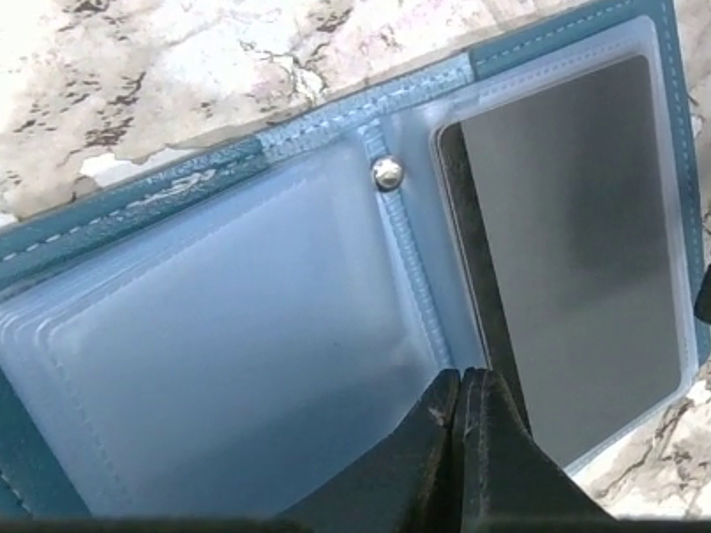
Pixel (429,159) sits 143 mm from the camera.
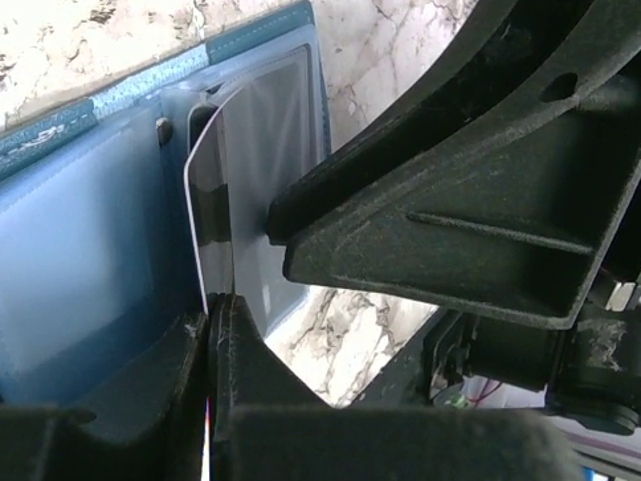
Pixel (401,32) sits 270 mm from the camera.
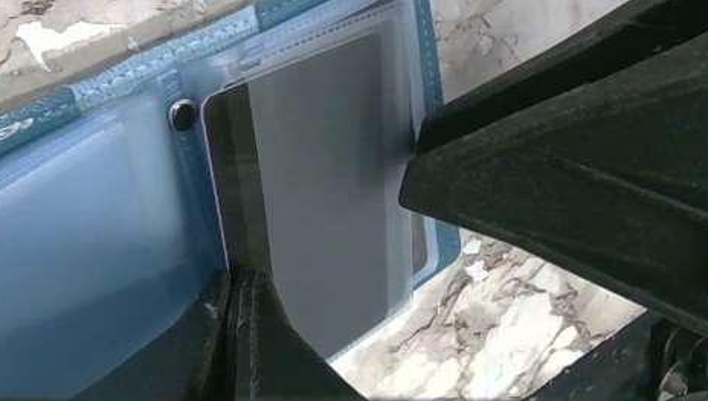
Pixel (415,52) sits 178 mm from the camera.
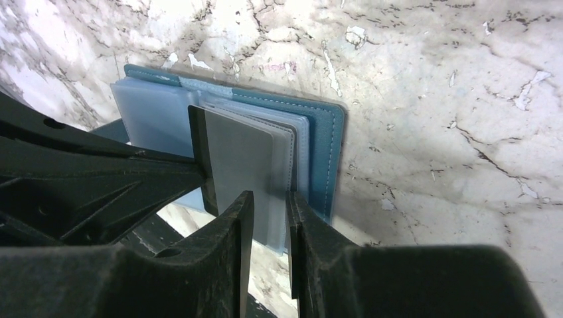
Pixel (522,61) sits 84 mm from the camera.
